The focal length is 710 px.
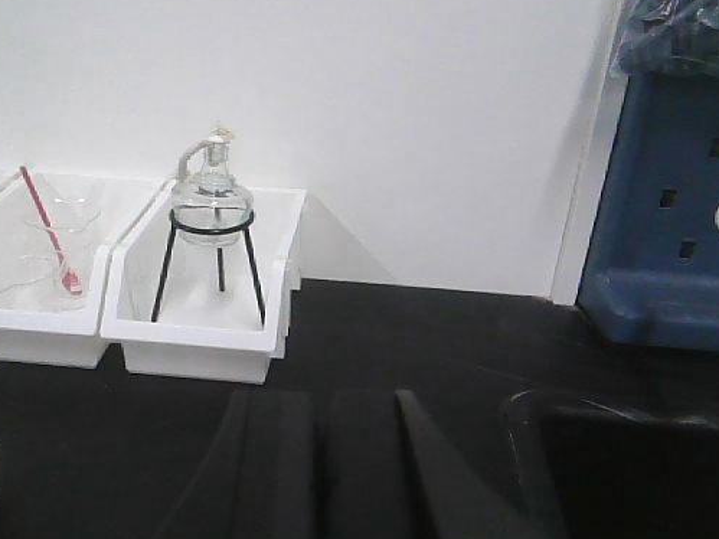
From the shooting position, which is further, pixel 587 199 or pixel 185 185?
pixel 587 199

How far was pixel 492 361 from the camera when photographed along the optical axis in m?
0.724

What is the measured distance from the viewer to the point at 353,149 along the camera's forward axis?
0.780 metres

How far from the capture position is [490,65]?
2.414 feet

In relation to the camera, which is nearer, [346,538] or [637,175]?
[346,538]

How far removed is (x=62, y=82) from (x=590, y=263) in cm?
60.7

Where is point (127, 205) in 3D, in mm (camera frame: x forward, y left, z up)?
(792, 261, 72)

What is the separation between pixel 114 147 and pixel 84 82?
2.97 inches

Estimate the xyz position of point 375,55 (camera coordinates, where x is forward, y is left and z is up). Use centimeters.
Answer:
(73.4, -1.6, 22.0)

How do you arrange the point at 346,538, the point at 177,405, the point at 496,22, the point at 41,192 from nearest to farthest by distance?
the point at 346,538, the point at 177,405, the point at 496,22, the point at 41,192

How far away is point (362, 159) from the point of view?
0.785 meters

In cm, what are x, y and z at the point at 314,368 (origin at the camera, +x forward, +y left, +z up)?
(69.1, 4.4, -9.6)

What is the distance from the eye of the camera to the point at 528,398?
67.6cm

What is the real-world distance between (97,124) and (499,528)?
0.783 metres

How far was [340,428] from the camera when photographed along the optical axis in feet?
0.337

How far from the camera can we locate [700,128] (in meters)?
0.726

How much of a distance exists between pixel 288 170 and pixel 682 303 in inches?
17.13

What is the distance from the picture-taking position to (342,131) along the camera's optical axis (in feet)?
2.529

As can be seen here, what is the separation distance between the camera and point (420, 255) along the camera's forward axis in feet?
2.742

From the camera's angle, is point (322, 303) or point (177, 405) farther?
point (322, 303)

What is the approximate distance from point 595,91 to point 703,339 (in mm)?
271

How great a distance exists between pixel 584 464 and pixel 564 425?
1.80 inches

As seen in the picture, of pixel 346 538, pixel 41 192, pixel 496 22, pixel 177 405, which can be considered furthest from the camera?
pixel 41 192
